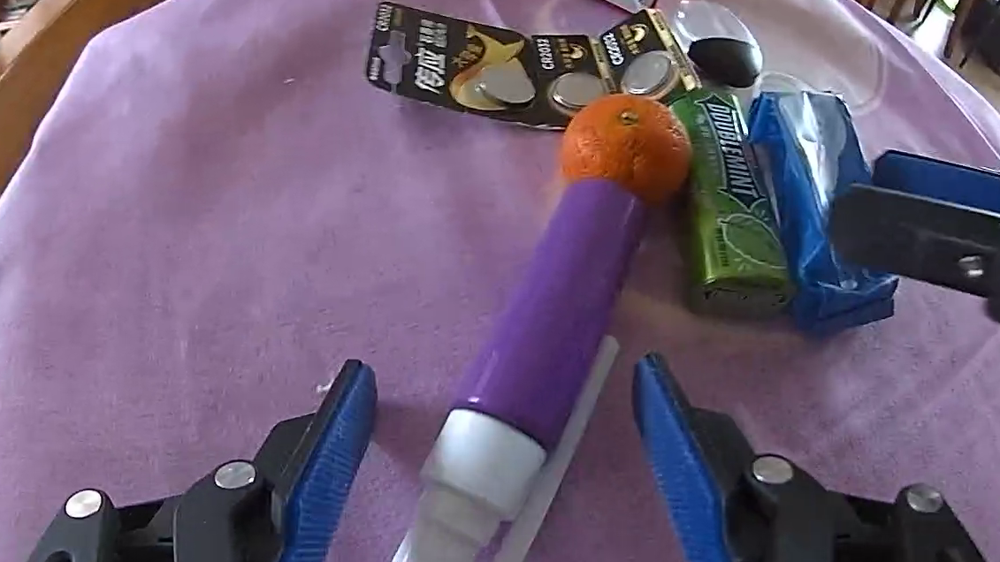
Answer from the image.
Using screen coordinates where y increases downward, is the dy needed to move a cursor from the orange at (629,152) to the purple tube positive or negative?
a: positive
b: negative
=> a
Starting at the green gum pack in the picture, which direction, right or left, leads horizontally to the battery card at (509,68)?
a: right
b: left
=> b
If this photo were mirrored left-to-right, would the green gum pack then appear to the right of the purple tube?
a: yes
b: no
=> b
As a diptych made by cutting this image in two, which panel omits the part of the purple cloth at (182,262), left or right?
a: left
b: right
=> b
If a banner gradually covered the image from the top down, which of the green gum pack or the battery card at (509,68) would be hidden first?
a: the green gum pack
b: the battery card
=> b
